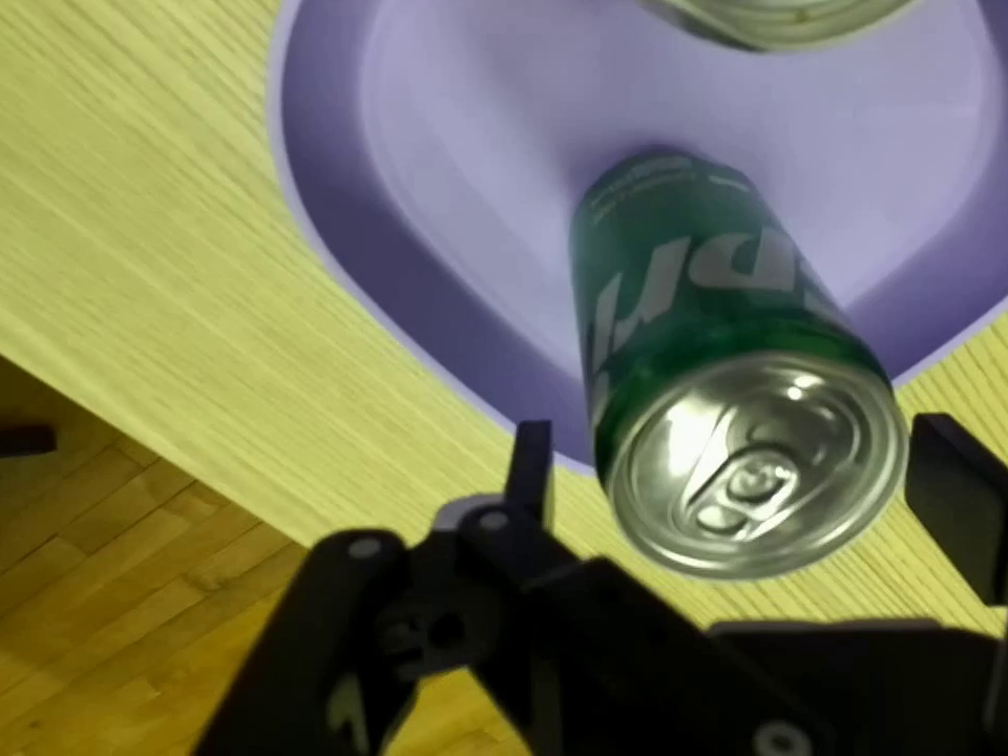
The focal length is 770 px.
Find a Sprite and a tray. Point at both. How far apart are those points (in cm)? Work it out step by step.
Sprite: pixel (731, 368), depth ≈ 12.8 cm
Tray: pixel (478, 138), depth ≈ 21.2 cm
Difference across the image ≈ 8.4 cm
Depth difference = 21.2 - 12.8 = 8.4 cm
Total distance = √(difference across the image² + depth difference²) = √(8.4² + 8.4²) = 11.9 cm
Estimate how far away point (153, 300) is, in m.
0.236
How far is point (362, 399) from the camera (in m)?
0.259
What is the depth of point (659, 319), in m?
0.143
